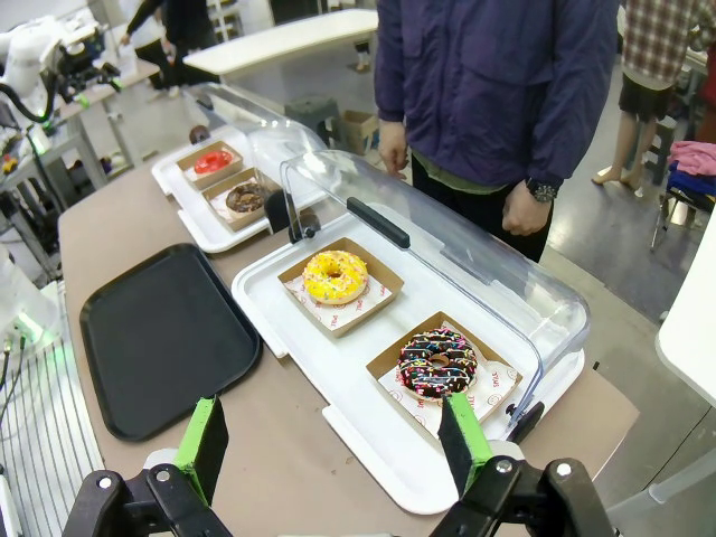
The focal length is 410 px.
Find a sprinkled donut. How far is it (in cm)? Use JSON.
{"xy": [439, 360], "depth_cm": 45.8}
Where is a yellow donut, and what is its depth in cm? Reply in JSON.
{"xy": [333, 274], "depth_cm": 58.8}
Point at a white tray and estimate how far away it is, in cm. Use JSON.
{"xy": [398, 452], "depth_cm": 42.1}
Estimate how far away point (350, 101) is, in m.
2.58
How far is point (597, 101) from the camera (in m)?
0.52
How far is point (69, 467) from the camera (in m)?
0.53
